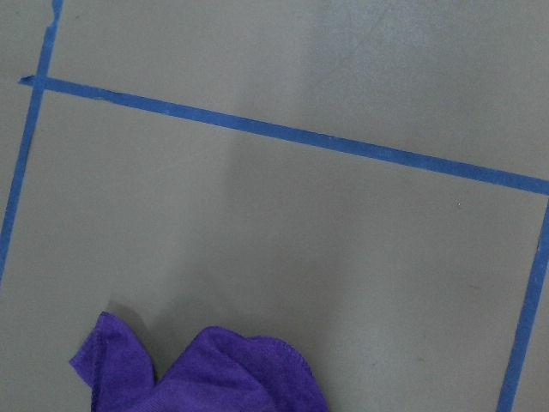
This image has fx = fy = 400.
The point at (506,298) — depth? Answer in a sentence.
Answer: Measured from the camera, the point at (506,298) is 10.9 inches away.
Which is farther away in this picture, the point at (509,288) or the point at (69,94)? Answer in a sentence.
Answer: When the point at (509,288) and the point at (69,94) are compared by camera distance, the farther is the point at (69,94).
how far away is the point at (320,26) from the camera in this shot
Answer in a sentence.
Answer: The camera is separated from the point at (320,26) by 11.6 inches.
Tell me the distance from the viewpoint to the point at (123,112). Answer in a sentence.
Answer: In camera coordinates, the point at (123,112) has a depth of 12.3 inches.
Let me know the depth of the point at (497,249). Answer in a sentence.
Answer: The point at (497,249) sits 10.9 inches from the camera.
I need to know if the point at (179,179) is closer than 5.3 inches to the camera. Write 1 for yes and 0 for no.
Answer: 0
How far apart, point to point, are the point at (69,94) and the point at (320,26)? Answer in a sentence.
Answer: The distance of the point at (69,94) from the point at (320,26) is about 8.1 inches.
